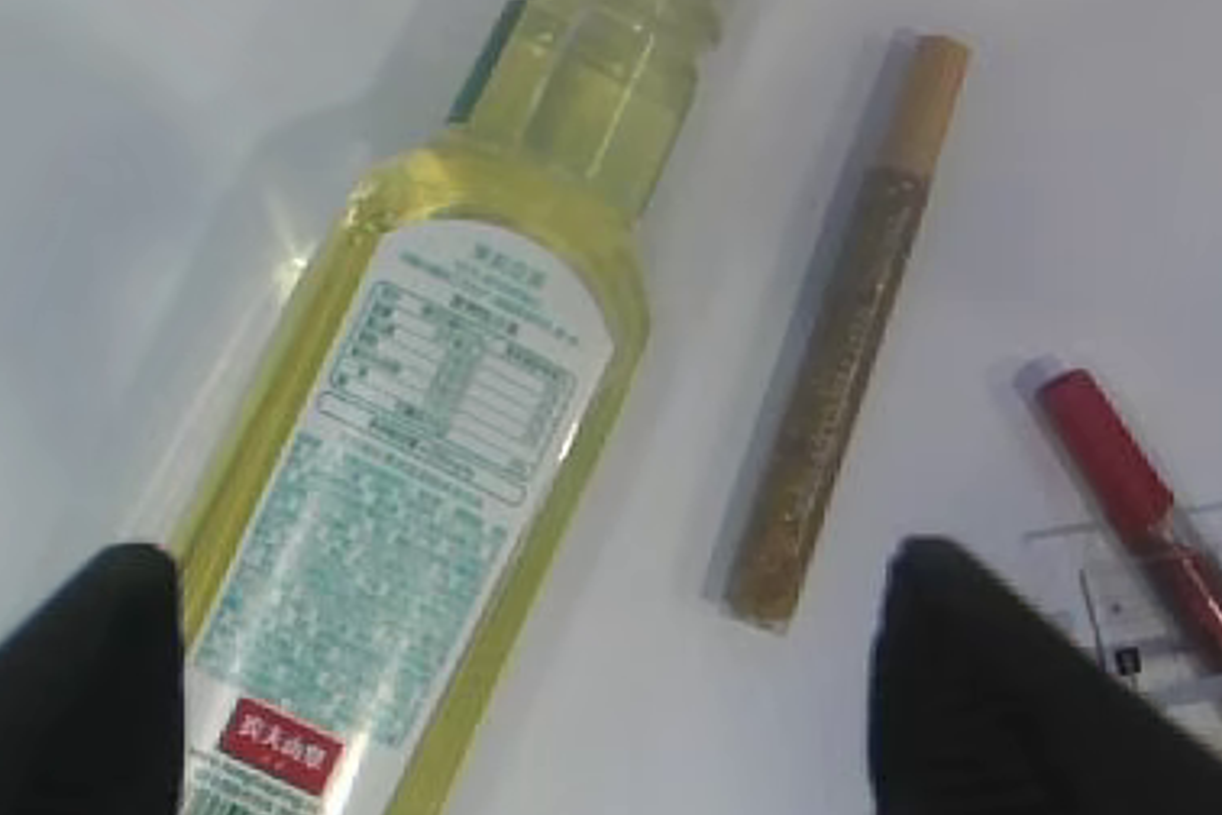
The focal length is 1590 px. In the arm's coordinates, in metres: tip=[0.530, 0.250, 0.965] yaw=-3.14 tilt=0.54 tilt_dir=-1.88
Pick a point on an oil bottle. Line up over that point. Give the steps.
Oil bottle: pixel (441, 544)
Spot straight below the gripper: (364, 549)
Offset right in the picture ≈ 0.012 m
Offset up in the picture ≈ 0.001 m
Picture right, in the arm's axes = (cos(yaw), sin(yaw)) = (cos(-3.14), sin(-3.14)) = (-1.000, -0.002)
Picture up, in the arm's axes = (-sin(yaw), cos(yaw)) = (0.002, -1.000)
Move = offset right × picture right + offset up × picture up = 0.012 × (-1.000, -0.002) + 0.001 × (0.002, -1.000) = (-0.012, -0.001) m
Target = tip + move = (0.530, 0.250) + (-0.012, -0.001) = (0.518, 0.249) m
Length of the move = √((-0.012)² + (-0.001)²) = 0.012 m
Lined up before the move (within 0.02 m)? 0.012 < 0.02, so yes
